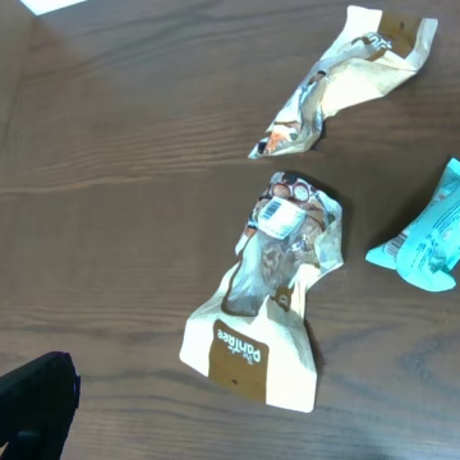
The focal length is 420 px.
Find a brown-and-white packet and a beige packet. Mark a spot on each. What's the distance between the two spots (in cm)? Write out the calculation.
Brown-and-white packet: at (376, 55), depth: about 40.5 cm
Beige packet: at (245, 344), depth: about 37.8 cm
Difference in the image plane: about 30.2 cm
Depth difference = 40.5 - 37.8 = 2.7 cm
Total distance = sqrt(difference in the image plane^2 + depth difference^2) = sqrt(30.2^2 + 2.7^2) = 30.3 cm
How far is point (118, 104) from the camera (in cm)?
58.7
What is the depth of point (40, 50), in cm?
68.7
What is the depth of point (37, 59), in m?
0.682
